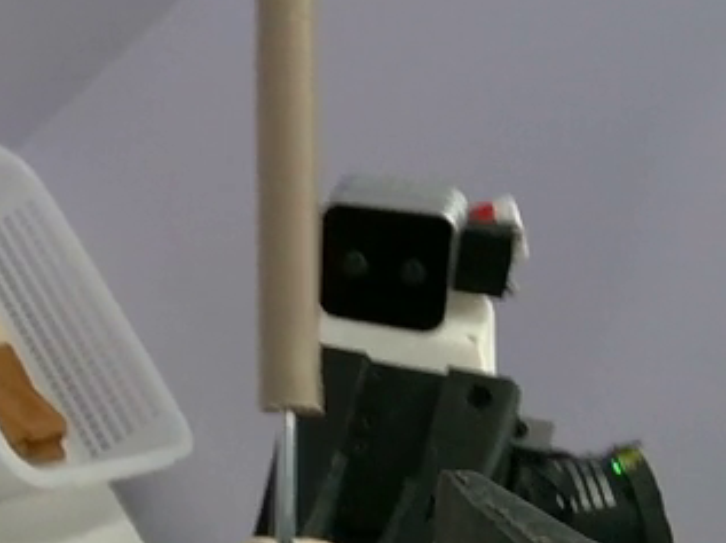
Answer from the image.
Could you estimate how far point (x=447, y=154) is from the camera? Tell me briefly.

Maybe 79.9 centimetres.

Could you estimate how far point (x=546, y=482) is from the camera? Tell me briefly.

Maybe 31.3 centimetres.

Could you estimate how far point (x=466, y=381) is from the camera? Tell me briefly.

Maybe 25.8 centimetres.

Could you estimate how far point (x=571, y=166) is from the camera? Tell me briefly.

Maybe 77.3 centimetres.

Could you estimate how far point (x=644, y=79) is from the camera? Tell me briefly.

Maybe 76.5 centimetres.

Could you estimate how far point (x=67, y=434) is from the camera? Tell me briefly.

Maybe 77.8 centimetres.

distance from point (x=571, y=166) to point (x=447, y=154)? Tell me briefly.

10.0 centimetres or so.

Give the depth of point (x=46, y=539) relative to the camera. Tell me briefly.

Estimated at 67.5 centimetres.

